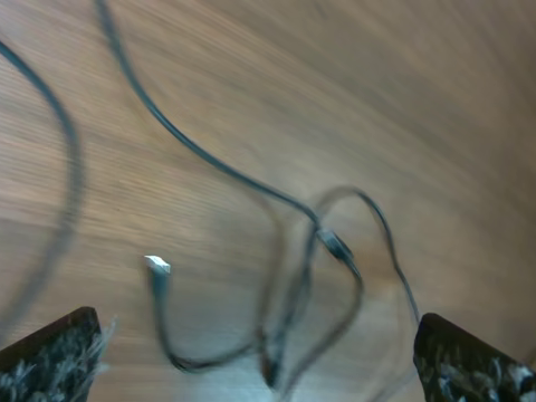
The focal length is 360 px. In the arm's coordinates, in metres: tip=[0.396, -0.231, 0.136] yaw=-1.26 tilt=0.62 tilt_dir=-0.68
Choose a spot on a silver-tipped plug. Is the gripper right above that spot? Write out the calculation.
Silver-tipped plug: at (156, 262)
Going straight down, the gripper lands at: (136, 229)
Offset right in the image ≈ 0.012 m
Offset up in the image ≈ -0.023 m
Image right, in the arm's axes = (cos(yaw), sin(yaw)) = (cos(-1.26), sin(-1.26)) = (0.306, -0.952)
Image up, in the arm's axes = (-sin(yaw), cos(yaw)) = (0.952, 0.306)
Move = offset right × image right + offset up × image up = 0.012 × (0.306, -0.952) + (-0.023) × (0.952, 0.306) = (-0.018, -0.018) m
New position = tip + move = (0.396, -0.231) + (-0.018, -0.018) = (0.378, -0.249) m
Length of the move = √((-0.018)² + (-0.018)²) = 0.025 m
Lined up (within 0.02 m)? 0.025 ≥ 0.02, so no
